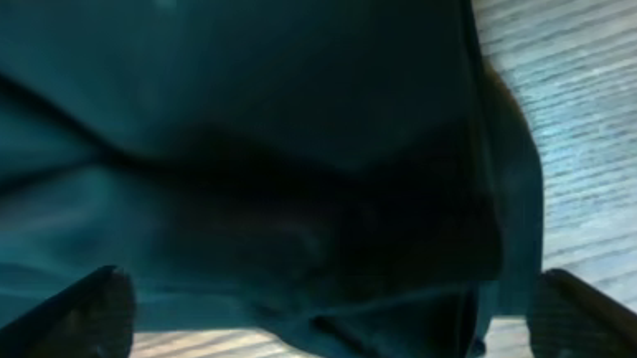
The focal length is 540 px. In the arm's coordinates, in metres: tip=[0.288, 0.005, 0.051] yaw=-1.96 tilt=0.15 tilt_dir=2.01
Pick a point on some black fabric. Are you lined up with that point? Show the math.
Black fabric: at (208, 116)
Spot straight below the gripper: (354, 115)
Error right in the image ≈ -0.041 m
Error up in the image ≈ -0.004 m
Image right, in the arm's axes = (cos(yaw), sin(yaw)) = (cos(-1.96), sin(-1.96)) = (-0.379, -0.925)
Image up, in the arm's axes = (-sin(yaw), cos(yaw)) = (0.925, -0.379)
Move = error right × image right + error up × image up = -0.041 × (-0.379, -0.925) + (-0.004) × (0.925, -0.379) = (0.012, 0.039) m
Goal = tip + move = (0.288, 0.005) + (0.012, 0.039) = (0.300, 0.044) m
Distance to move = √(0.012² + 0.039²) = 0.041 m
Lined up (within 0.02 m)? 0.041 ≥ 0.02, so no
